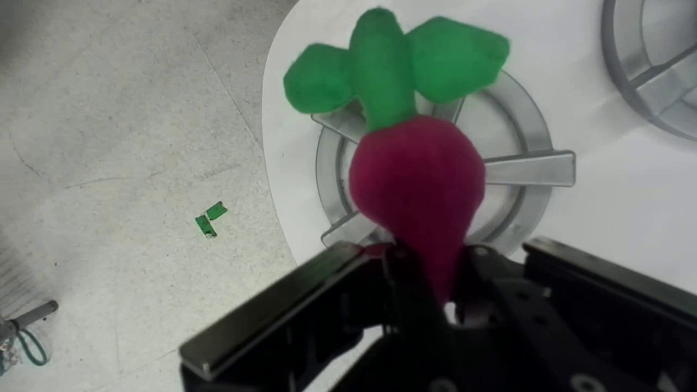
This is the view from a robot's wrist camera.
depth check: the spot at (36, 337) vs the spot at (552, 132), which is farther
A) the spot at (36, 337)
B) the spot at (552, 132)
A
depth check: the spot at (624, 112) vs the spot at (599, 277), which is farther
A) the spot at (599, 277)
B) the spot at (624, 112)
B
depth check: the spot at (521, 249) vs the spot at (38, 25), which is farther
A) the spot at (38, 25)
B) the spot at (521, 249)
A
